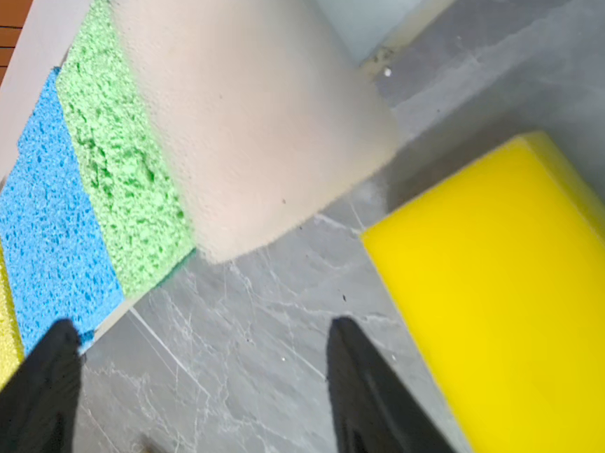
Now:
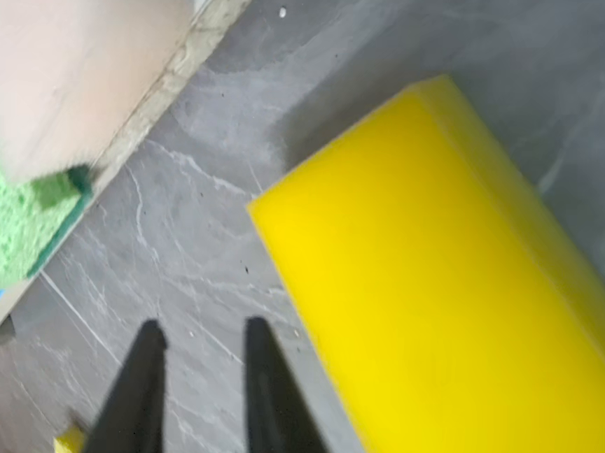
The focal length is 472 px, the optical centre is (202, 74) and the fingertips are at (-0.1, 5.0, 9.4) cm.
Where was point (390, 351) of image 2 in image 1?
[499, 363]
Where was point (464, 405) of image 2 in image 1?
[571, 410]
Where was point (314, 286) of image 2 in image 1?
[424, 308]
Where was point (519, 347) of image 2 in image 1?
out of view
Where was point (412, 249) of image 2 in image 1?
[520, 274]
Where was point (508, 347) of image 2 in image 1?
out of view
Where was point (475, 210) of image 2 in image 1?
[578, 240]
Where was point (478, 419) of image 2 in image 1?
[585, 422]
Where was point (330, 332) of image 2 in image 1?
[439, 350]
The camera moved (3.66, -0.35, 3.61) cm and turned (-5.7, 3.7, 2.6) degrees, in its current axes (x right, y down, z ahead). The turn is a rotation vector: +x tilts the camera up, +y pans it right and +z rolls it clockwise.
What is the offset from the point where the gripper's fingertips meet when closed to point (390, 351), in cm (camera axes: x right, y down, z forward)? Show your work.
Same point in image 1: (499, 363)
Lens distortion: small
Without the rotation = (499, 363) rotated by (5.7, -3.7, -2.6) degrees = (455, 281)
Shift in y = 281 − 351 = -70 px
Pixels from centre = 281 − 74 = 207 px
Depth = (focal length × move down − pixels from centre × move ahead) / shift = (472 × (-0.35) − 207 × 3.61) / (-70) = (-165.2 − 747.27) / (-70) = -912.47 / (-70) = 13.0 cm
Right of the camera ≈ 5.2 cm
Down from the camera ≈ 7.2 cm
Offset = (right, down, depth) − fingertips = (5.2, 7.2, 13.0) − (-0.1, 5.0, 9.4) = (5.3, 2.2, 3.6) cm
Between the fingers? no
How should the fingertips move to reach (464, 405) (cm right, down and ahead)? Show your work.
Same point in image 1: (571, 410)
Lens distortion: small
Without the rotation = (571, 410) rotated by (5.7, -3.7, -2.6) degrees = (517, 317)
Shift in y = 317 − 405 = -88 px
Pixels from centre = 317 − 74 = 243 px
Depth = (focal length × move down − pixels from centre × move ahead) / shift = (472 × (-0.35) − 243 × 3.61) / (-88) = (-165.2 − 877.23) / (-88) = -1042.43 / (-88) = 11.8 cm
Right of the camera ≈ 6.6 cm
Down from the camera ≈ 7.8 cm
Offset = (right, down, depth) − fingertips = (6.6, 7.8, 11.8) − (-0.1, 5.0, 9.4) = (6.7, 2.8, 2.4) cm
Between the fingers? no
